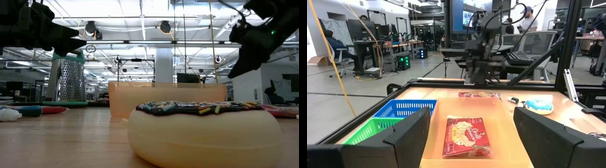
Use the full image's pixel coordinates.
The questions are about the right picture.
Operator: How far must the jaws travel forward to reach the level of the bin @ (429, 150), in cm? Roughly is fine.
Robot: Approximately 16 cm.
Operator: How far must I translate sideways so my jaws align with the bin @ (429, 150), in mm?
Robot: Maybe 72 mm to the left.
